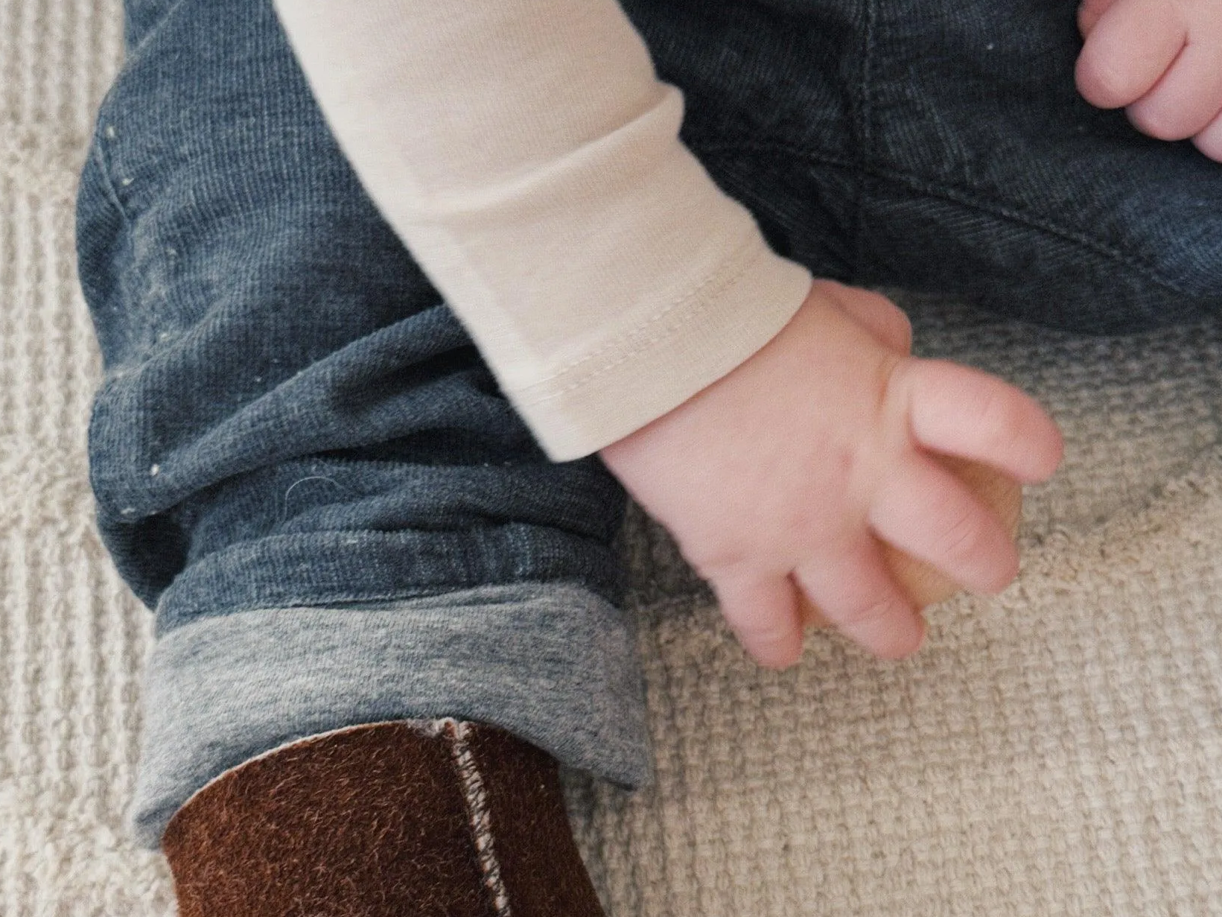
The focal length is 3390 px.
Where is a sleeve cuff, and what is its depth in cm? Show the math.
Position in the image: (660, 350)
Edges: (531, 431), (801, 266)
Size in the image = sqrt((801 - 531)^2 + (431 - 266)^2) = 316 px
Actual size ≈ 4.6 cm
Depth = focal length * actual size / size in the image = 3390 * 4.6 / 316 = 49.3 cm
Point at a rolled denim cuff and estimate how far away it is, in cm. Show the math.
Position in the image: (392, 677)
Edges: (147, 708), (639, 665)
Size in the image = sqrt((639 - 147)^2 + (708 - 665)^2) = 494 px
Actual size ≈ 7.1 cm
Depth = focal length * actual size / size in the image = 3390 * 7.1 / 494 = 48.7 cm
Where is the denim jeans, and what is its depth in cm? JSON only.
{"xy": [909, 179], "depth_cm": 54.1}
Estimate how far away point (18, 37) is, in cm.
60.6
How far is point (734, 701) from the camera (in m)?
0.54
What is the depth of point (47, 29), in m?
0.61
